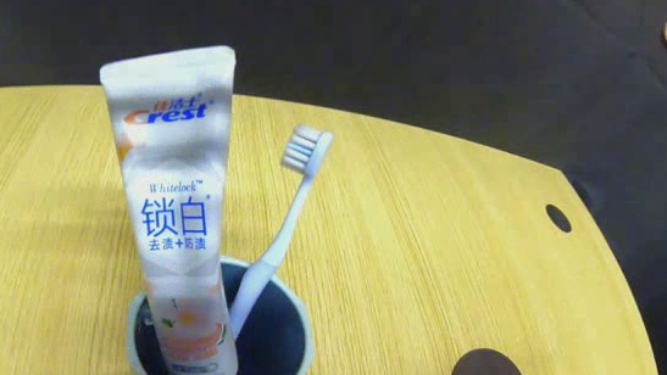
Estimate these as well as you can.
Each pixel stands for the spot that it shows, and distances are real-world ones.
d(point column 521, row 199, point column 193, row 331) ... 47.8 centimeters.
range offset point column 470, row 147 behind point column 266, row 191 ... 20.6 centimeters.
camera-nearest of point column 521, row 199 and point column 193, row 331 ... Point column 193, row 331.
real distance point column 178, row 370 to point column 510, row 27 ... 48.3 centimeters.
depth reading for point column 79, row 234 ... 22.9 centimeters.
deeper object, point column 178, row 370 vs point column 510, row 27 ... Point column 510, row 27.
